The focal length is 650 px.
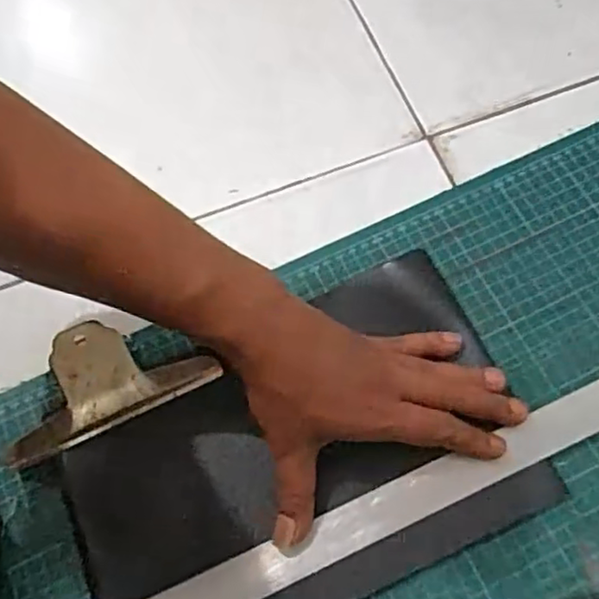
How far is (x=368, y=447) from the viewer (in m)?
0.39

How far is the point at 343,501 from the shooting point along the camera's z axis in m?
0.39

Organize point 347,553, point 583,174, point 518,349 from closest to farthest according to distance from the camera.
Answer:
point 347,553, point 518,349, point 583,174

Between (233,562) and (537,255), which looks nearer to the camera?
(233,562)

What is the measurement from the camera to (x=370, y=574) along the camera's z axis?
1.223 feet

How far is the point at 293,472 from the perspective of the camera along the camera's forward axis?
0.37m

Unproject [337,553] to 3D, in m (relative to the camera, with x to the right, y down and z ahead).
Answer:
(0.022, 0.148, 0.377)

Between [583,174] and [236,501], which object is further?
[583,174]

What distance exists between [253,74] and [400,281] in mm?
235

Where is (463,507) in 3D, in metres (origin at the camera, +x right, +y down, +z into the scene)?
(0.098, 0.123, 0.381)

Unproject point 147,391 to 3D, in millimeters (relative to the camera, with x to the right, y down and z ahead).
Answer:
(-97, 59, 415)

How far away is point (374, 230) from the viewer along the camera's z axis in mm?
463

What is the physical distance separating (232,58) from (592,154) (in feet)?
0.99

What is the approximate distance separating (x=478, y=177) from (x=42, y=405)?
0.34 metres

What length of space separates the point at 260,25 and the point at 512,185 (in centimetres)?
26.0

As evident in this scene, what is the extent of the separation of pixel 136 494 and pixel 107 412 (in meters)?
0.05

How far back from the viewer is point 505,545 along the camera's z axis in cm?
37.4

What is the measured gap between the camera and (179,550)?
39.0cm

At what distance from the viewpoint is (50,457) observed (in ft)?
1.36

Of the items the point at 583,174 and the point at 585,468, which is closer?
the point at 585,468

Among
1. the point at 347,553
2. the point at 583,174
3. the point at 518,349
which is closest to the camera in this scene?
the point at 347,553

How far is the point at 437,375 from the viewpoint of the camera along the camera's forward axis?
1.260ft

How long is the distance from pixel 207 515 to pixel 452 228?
10.03 inches
